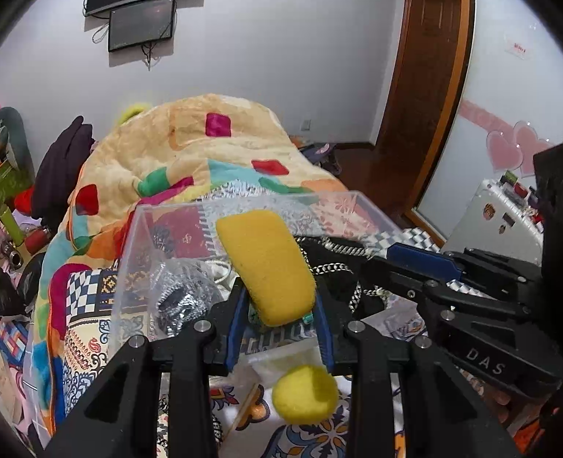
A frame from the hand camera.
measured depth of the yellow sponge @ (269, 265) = 4 inches
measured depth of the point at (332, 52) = 53 inches
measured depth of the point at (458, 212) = 39 inches
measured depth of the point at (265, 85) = 54 inches
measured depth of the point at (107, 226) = 17 inches
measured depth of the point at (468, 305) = 3 inches
